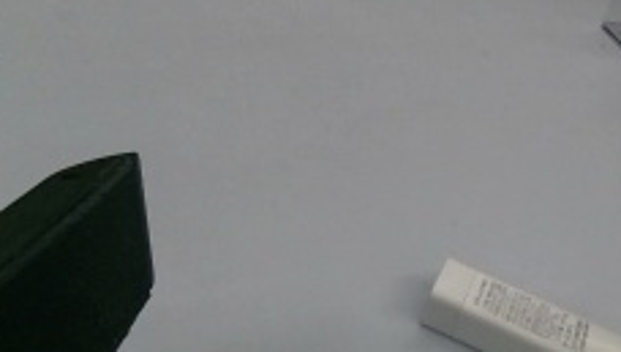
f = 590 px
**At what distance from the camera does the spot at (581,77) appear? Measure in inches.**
13.3 inches

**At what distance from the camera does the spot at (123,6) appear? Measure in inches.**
13.5 inches

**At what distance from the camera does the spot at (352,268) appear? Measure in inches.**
9.0 inches

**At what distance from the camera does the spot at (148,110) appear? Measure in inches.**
11.2 inches

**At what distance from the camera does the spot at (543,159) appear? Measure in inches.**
11.2 inches

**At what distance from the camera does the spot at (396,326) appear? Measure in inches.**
8.4 inches

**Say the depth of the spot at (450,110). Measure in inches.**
12.0 inches

